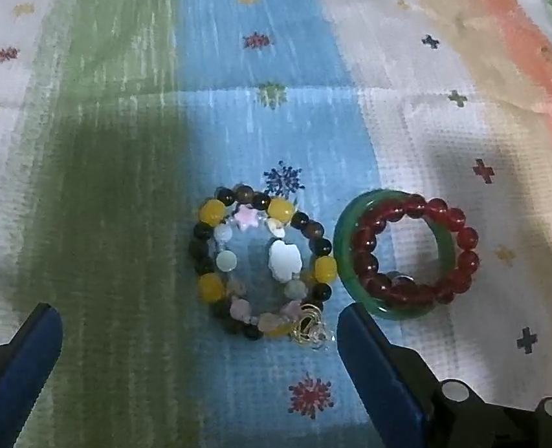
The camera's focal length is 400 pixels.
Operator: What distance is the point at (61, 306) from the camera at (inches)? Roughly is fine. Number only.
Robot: 7
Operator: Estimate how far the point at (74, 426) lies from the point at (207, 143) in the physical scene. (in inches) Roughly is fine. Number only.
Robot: 7
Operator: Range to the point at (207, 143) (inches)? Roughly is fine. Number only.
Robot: 9
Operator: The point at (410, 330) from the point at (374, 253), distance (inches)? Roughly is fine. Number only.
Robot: 2
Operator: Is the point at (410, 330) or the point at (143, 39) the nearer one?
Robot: point at (410, 330)
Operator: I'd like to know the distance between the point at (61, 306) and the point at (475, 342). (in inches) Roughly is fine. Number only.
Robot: 9
